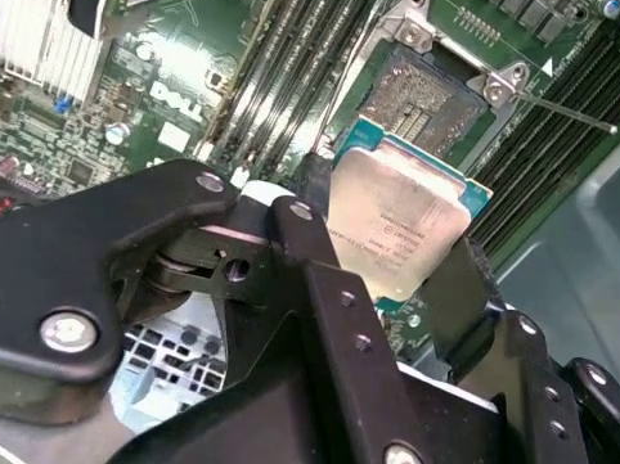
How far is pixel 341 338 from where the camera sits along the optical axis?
0.249 feet

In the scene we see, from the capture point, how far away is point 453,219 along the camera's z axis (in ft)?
0.475

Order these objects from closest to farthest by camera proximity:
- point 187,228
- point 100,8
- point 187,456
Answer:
point 187,456, point 187,228, point 100,8

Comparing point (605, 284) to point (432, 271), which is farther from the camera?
point (605, 284)

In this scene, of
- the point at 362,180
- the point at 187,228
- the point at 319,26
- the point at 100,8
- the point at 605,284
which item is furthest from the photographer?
the point at 319,26

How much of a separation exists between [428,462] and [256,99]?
8.17 inches

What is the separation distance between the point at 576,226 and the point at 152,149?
0.707 feet

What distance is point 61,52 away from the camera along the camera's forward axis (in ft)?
0.783

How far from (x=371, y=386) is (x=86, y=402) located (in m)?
0.036

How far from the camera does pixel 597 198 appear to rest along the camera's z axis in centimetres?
24.0

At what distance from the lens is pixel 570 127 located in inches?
9.23

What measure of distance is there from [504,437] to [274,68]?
0.195m

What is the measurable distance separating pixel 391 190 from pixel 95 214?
81 mm

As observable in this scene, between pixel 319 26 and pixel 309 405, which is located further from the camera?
pixel 319 26

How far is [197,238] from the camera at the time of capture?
0.328 feet

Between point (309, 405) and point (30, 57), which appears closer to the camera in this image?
point (309, 405)

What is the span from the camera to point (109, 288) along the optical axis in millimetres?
72

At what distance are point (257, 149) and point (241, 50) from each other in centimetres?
4.6

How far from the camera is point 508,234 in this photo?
26.6 centimetres

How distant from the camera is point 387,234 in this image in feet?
0.487

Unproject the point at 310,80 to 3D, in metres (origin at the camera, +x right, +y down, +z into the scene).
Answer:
(0.001, -0.069, 0.238)

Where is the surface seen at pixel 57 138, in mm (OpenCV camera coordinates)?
(-128, -48, 271)

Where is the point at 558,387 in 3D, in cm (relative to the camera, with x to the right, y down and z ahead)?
(4.7, 2.9, 9.2)
